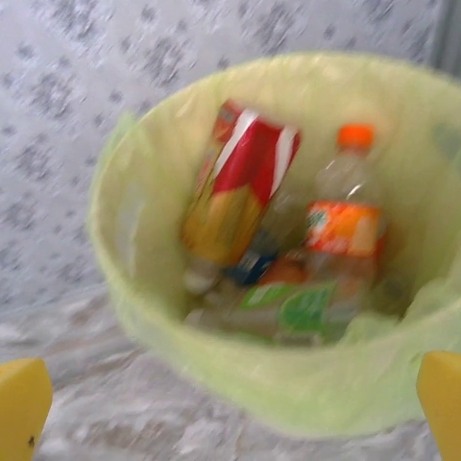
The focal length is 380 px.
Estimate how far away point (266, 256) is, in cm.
39.7
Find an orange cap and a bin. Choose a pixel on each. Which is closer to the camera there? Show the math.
Orange cap: at (355, 134), depth ≈ 32.6 cm
Bin: at (455, 167), depth ≈ 26.2 cm
Compare the depths: 26.2 < 32.6
Answer: bin
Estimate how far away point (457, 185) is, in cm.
26.2
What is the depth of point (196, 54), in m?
0.373
